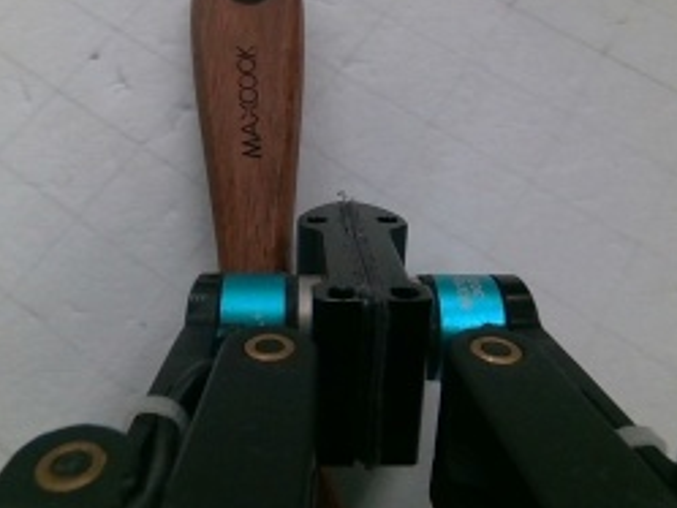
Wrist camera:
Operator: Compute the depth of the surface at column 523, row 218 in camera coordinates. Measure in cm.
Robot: 12.2 centimeters or so.
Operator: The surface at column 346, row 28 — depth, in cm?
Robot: Close to 13.3 centimeters.
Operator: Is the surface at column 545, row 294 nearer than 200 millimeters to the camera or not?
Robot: Yes
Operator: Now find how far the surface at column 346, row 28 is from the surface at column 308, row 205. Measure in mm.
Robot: 45 millimeters
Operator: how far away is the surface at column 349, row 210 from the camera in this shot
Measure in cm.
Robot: It's roughly 9.8 centimeters from the lens.
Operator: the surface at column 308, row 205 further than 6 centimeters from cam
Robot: Yes
